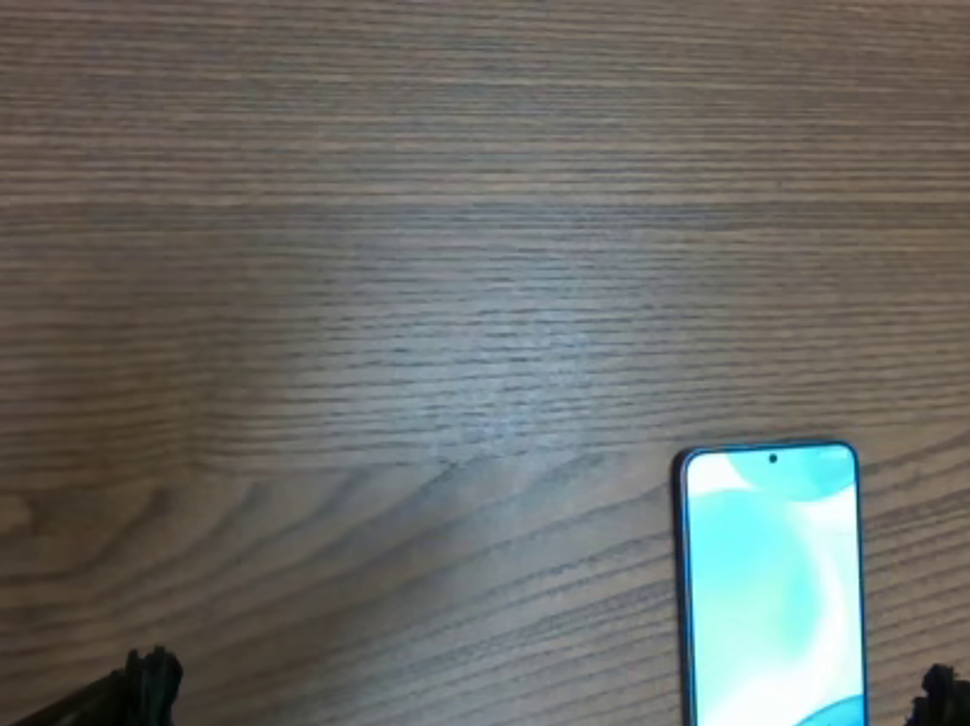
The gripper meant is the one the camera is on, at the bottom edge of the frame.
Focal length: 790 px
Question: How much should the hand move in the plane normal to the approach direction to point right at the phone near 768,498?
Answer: right by 8.2 cm, down by 7.9 cm

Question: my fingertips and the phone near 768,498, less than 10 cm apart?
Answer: no

